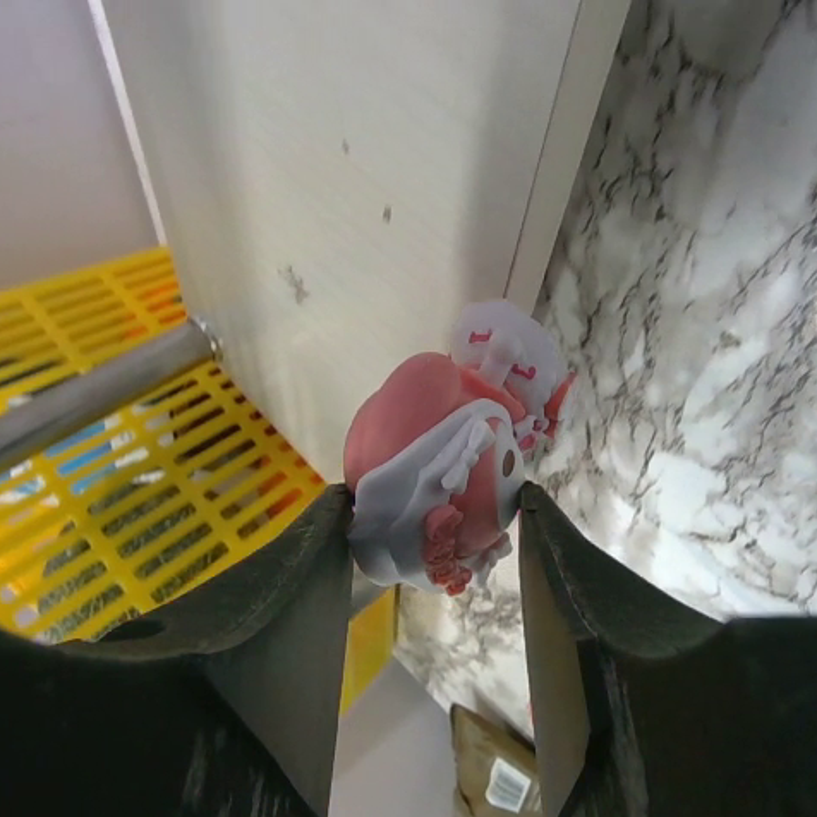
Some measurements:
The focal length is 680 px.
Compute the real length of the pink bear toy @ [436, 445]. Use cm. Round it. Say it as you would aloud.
seven centimetres
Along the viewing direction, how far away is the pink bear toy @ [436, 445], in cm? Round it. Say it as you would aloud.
thirteen centimetres
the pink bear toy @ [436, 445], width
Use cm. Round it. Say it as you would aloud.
four centimetres
